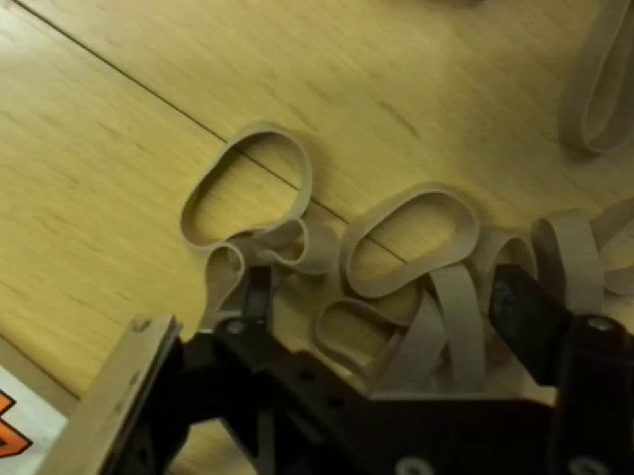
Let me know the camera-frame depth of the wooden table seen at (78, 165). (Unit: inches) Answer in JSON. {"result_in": 6.0}
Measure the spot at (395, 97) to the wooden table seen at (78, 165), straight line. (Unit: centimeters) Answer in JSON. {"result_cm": 10.5}
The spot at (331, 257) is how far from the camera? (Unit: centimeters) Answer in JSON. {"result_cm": 16.9}
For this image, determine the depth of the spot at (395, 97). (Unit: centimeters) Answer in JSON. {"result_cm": 16.1}
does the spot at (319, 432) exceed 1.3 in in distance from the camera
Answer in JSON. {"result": true}
